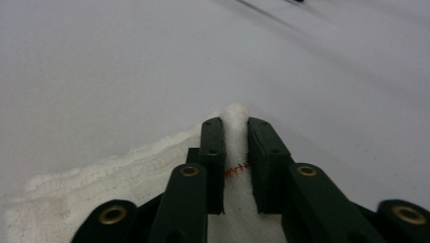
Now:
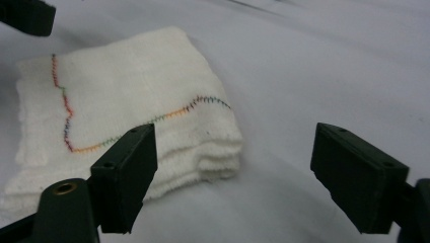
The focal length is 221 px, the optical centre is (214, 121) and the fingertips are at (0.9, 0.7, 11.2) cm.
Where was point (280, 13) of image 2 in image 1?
[293, 25]
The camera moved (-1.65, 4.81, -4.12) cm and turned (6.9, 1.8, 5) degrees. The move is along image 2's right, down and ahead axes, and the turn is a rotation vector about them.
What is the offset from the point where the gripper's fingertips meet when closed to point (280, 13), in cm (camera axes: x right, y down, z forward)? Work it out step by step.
Same point in image 1: (293, 25)
Lens distortion: small
Corrected for the turn = (293, 25) rotated by (-6.9, -1.8, -5) degrees = (275, 50)
Shift in y = 50 - 13 = 37 px
Pixels from centre = 50 - 121 = -71 px
Depth = (focal length * move down - pixels from centre * move ahead) / shift = (221 * 4.81 - (-71) * (-4.12)) / 37 = (1063.01 - 292.52) / 37 = 770.49 / 37 = 20.8 cm
Right of the camera = (x - centre x) * depth / focal length = (280 - 214) * 20.8 / 221 = 6.2 cm
Down from the camera = (y - centre y) * depth / focal length = (13 - 121) * 20.8 / 221 = -10.2 cm
Offset = (right, down, depth) - fingertips = (6.2, -10.2, 20.8) - (0.9, 0.7, 11.2) = (5.3, -10.9, 9.6) cm
Between the fingers? no
